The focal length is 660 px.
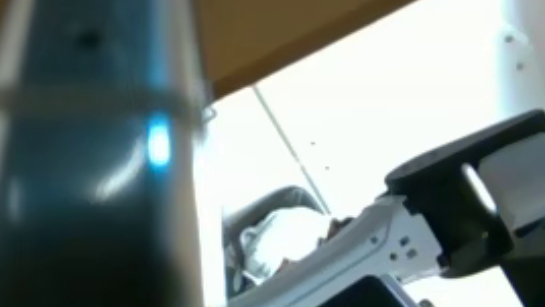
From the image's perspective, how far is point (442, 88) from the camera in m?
3.276

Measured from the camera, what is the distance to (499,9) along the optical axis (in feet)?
10.450

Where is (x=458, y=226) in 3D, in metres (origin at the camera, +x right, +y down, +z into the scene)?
(0.126, 0.051, 0.503)

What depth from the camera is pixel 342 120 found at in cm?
322.7

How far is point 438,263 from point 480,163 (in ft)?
0.256

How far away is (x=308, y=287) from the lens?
49.2cm

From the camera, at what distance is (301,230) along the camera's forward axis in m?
2.829

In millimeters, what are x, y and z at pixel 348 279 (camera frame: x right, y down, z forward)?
(52, 91, 502)

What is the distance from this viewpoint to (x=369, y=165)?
10.890 feet

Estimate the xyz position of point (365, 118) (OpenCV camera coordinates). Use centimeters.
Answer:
(41.0, -16.2, 324.4)

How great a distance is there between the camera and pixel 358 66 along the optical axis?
3148mm

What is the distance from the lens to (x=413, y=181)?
52.9 centimetres

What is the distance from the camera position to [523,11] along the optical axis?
10.508 ft
